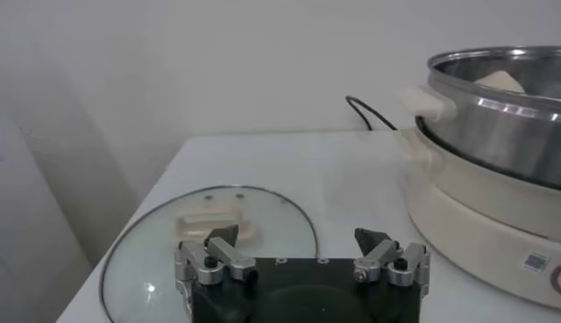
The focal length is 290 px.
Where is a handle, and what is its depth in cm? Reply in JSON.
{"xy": [427, 104], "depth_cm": 30.8}
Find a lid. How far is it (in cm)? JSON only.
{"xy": [141, 297], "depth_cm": 33.5}
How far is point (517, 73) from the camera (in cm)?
43.4
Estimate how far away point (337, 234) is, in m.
0.416
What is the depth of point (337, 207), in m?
0.467
